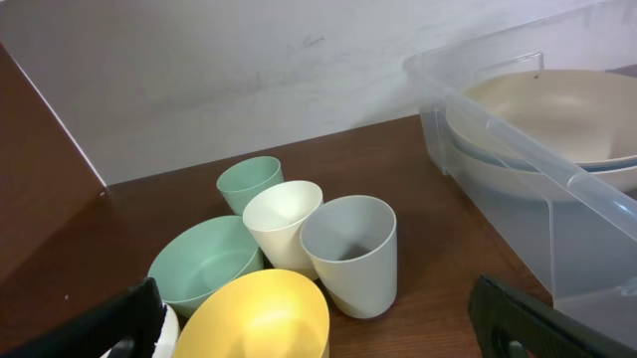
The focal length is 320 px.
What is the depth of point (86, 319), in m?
0.068
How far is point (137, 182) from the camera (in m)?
0.679
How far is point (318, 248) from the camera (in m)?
0.272
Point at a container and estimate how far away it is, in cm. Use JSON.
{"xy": [580, 33], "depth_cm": 41.3}
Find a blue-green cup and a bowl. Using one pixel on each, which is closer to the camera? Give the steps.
Blue-green cup: at (255, 174), depth ~ 41.0 cm
Bowl: at (262, 319), depth ~ 29.0 cm
Compare the depths: 29.0 < 41.0
Closer to the camera: bowl
